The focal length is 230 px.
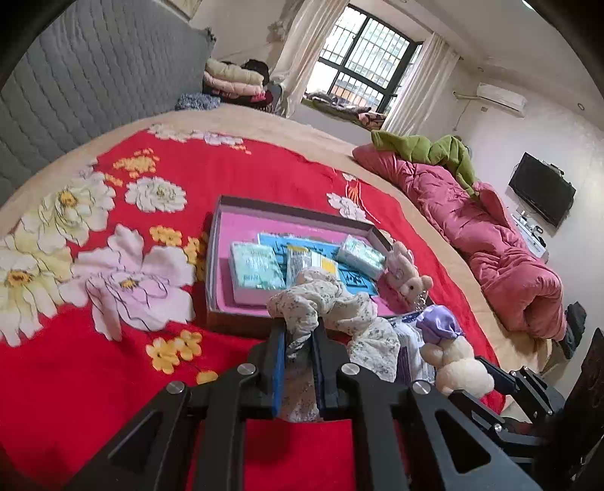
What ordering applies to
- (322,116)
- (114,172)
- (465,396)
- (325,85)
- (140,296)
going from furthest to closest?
(325,85) → (322,116) → (114,172) → (140,296) → (465,396)

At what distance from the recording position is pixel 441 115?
2.406 metres

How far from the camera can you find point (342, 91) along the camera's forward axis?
2871mm

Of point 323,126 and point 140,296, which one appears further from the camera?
point 323,126

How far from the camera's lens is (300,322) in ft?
0.350

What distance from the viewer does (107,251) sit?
203 mm

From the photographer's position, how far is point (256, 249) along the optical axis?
264mm

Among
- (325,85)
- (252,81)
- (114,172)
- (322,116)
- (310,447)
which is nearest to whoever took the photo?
(310,447)

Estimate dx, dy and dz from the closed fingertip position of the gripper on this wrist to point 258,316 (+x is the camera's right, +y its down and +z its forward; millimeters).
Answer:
(-35, 9, 61)

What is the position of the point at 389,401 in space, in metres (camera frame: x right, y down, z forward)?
(0.030, 0.046, 0.064)

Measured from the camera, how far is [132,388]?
0.125 metres

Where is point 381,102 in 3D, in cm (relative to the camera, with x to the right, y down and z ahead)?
(135.0, -264.3, 295.2)

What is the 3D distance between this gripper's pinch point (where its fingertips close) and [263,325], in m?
0.077

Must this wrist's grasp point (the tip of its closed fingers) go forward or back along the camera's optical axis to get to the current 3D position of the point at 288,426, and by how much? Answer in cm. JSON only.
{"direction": "forward", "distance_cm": 2.6}

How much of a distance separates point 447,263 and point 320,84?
348.4 cm

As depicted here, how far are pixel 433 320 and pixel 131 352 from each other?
0.252 metres

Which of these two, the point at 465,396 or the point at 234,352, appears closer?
the point at 465,396

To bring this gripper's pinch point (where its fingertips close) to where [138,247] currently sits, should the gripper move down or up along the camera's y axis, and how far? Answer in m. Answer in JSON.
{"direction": "up", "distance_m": 0.055}

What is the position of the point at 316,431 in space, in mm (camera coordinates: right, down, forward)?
(14, 143, 160)

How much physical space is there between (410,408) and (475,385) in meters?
0.127

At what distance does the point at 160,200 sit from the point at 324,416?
13.78 inches

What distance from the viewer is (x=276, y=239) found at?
0.346 metres

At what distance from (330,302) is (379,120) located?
3.297m

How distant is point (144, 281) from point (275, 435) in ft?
0.613

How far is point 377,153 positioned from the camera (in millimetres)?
1045

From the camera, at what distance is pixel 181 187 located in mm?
343

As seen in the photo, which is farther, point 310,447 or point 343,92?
point 343,92
